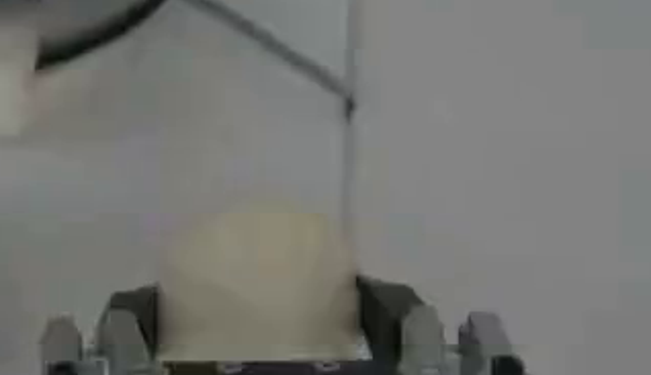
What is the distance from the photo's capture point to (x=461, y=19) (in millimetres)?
628

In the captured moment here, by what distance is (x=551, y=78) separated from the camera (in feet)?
2.21

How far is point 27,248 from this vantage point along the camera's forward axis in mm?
421

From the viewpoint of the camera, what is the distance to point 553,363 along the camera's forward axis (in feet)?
1.97

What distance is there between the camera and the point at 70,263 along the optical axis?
43.3cm

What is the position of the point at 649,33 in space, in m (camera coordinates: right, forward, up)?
(0.344, 0.767, 0.166)

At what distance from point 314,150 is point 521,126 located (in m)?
0.21

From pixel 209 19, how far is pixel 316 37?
92 millimetres

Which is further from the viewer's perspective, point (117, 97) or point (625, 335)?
point (625, 335)

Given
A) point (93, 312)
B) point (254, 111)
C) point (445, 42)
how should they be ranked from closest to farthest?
1. point (93, 312)
2. point (254, 111)
3. point (445, 42)

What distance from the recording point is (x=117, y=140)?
0.46 m

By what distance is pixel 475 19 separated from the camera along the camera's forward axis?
0.64 metres

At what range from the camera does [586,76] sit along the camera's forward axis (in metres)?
0.70

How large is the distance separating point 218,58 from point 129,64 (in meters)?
0.07

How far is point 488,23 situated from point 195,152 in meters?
0.32

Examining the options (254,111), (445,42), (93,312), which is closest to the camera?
(93,312)

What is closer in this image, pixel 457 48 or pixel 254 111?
pixel 254 111

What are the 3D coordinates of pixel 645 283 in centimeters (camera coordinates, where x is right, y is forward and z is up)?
(29.5, 68.2, -8.8)

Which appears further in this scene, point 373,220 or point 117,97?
point 373,220

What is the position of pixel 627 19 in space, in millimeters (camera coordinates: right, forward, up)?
(316, 754, 179)

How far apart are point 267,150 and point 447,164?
6.29 inches

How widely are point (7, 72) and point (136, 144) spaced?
22.8cm

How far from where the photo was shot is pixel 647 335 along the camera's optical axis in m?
0.67
